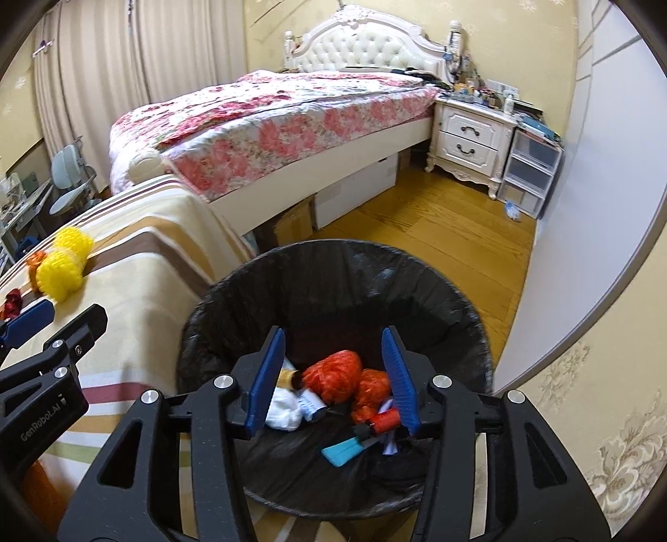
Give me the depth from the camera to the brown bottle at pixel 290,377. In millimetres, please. Roughly 276 mm
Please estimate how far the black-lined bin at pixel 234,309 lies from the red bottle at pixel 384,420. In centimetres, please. Roughly 19.7 cm
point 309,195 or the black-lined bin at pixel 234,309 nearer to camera The black-lined bin at pixel 234,309
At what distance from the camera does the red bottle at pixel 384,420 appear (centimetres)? Roughly 23.1 cm
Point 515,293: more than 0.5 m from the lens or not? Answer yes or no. Yes
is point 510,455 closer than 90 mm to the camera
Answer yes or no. Yes
